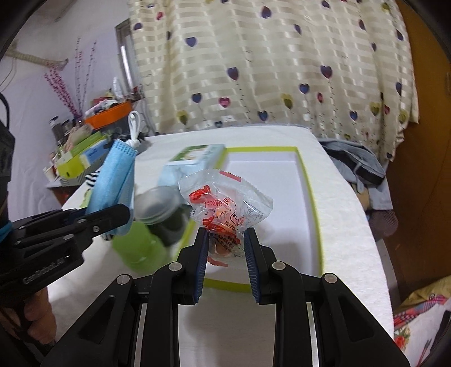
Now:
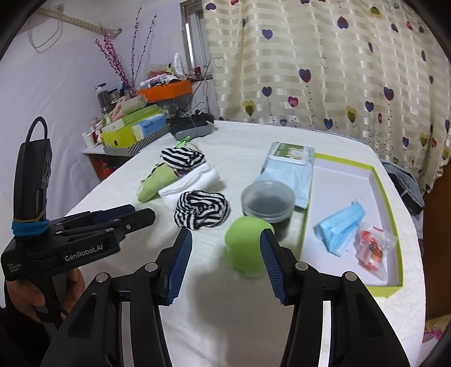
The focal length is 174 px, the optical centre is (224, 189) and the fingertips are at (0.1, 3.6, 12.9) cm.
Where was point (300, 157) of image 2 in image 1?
[195, 157]
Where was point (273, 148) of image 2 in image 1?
[177, 153]
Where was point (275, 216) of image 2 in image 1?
[152, 218]
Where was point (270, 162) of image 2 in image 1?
[165, 168]
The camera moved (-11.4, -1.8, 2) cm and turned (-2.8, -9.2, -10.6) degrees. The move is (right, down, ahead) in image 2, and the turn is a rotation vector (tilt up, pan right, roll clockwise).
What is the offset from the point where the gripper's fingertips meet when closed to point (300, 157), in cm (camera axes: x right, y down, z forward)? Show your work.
Match in image 1: (195, 157)
Lens distortion: too large to triangulate
Estimated depth ≈ 25.7 cm
Right of the camera ≈ 12.3 cm
Down from the camera ≈ -5.1 cm
Offset = (right, down, depth) − fingertips = (12.3, -5.1, 25.7) − (0.1, 3.6, 12.9) = (12.2, -8.7, 12.8) cm
Is that point where the fingertips would close? no
